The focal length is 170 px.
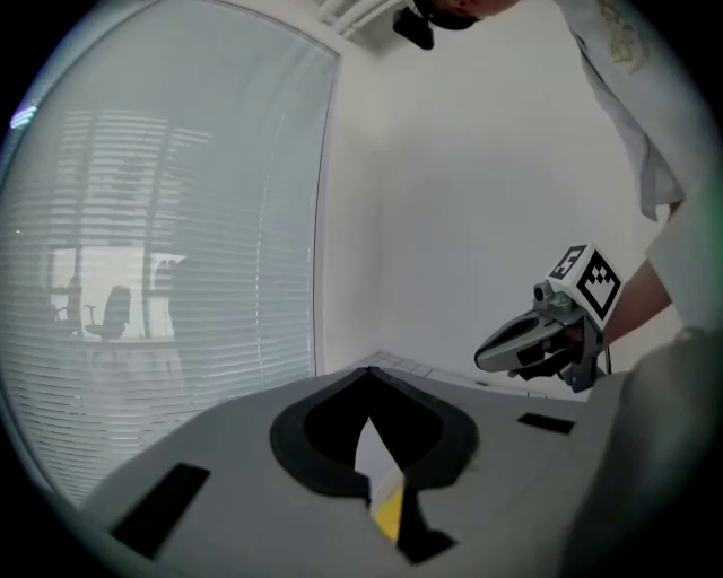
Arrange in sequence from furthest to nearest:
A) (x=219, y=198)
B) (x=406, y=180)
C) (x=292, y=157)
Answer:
(x=406, y=180) > (x=292, y=157) > (x=219, y=198)

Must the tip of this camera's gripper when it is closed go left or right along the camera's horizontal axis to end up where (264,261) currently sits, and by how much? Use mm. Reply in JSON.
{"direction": "left", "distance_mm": 269}

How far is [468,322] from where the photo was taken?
18.47 inches

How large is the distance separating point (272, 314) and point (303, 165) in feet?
1.56

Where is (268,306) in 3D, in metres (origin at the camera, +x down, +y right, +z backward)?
(0.053, -0.254, -0.420)

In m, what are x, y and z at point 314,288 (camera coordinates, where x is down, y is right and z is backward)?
(0.005, -0.148, -0.506)

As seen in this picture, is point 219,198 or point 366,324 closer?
point 219,198

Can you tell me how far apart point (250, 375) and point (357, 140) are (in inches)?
37.19

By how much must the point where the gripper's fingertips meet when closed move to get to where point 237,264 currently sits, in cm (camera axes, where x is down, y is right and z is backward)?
(-10.8, -31.7, -25.3)

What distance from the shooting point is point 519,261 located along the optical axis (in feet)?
1.25

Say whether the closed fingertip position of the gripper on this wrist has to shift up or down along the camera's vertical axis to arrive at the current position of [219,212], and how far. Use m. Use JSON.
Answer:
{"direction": "up", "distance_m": 0.233}

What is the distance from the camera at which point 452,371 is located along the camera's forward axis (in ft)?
1.58

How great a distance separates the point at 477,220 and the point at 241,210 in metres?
0.67

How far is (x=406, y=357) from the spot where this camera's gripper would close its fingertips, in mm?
562

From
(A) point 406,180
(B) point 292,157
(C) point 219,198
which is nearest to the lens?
(C) point 219,198

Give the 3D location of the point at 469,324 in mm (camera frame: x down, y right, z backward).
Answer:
(115, 323, -465)

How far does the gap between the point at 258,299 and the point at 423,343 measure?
537 millimetres

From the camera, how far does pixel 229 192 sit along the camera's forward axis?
33.0cm

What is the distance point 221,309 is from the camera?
33.6cm

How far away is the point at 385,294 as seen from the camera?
0.68 metres

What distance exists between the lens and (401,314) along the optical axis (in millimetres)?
631

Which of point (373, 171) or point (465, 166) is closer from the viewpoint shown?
point (465, 166)

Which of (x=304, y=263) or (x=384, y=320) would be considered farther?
(x=384, y=320)

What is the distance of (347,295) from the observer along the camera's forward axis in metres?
0.57

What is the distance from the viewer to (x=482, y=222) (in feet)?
1.46

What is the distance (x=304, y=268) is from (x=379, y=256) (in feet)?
1.04

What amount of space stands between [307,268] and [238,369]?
1.122ft
